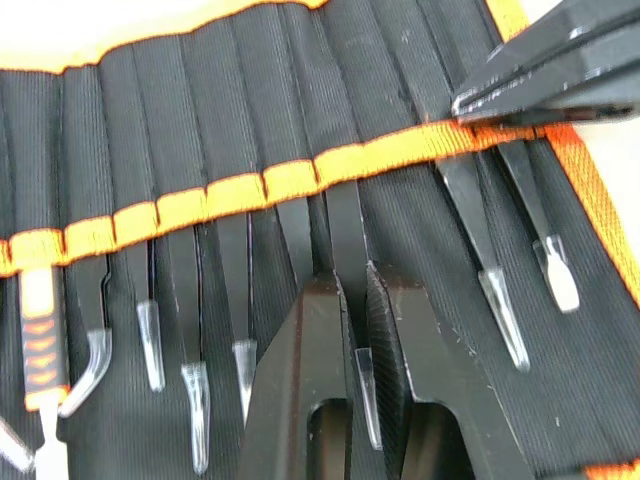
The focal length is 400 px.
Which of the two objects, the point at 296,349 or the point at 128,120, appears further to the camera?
the point at 128,120

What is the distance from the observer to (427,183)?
0.356 ft

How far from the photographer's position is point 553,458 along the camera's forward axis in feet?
0.297

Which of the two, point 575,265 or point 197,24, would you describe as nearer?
point 575,265

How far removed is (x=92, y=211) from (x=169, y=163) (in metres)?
0.026

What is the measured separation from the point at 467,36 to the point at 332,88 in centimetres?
4.4

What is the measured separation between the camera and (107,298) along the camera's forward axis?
0.108 meters

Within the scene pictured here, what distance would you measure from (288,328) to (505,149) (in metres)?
0.078

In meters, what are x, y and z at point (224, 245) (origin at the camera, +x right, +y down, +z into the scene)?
(-0.026, 0.002, 0.107)

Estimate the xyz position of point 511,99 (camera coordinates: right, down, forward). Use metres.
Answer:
(0.047, -0.035, 0.096)

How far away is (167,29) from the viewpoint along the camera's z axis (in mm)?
131

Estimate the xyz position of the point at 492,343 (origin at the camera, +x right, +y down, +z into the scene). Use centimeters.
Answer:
(4.3, 2.6, 9.8)

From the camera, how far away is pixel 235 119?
0.118 meters

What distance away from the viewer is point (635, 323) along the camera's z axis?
95mm

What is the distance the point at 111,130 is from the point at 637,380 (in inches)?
6.32

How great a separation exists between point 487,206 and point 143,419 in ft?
0.348

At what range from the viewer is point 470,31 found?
4.60 inches

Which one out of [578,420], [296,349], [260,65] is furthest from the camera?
[260,65]

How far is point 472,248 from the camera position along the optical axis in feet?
0.337

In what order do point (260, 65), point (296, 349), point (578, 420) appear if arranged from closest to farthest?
point (296, 349)
point (578, 420)
point (260, 65)

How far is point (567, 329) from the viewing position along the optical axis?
0.097m

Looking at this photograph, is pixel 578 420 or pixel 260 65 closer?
pixel 578 420

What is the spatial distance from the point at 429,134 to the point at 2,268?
0.406 ft
